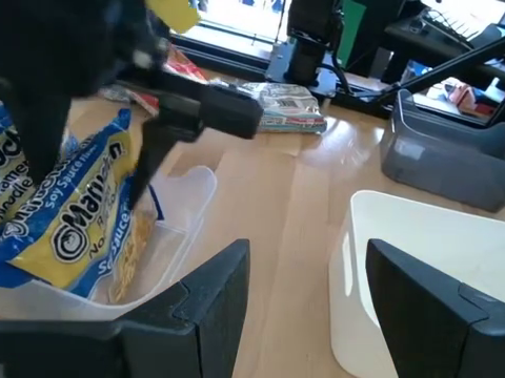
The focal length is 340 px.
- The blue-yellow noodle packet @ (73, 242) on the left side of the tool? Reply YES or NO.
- YES
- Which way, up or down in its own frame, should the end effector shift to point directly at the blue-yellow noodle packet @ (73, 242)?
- down
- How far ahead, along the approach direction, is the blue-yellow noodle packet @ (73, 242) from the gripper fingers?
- 7 cm
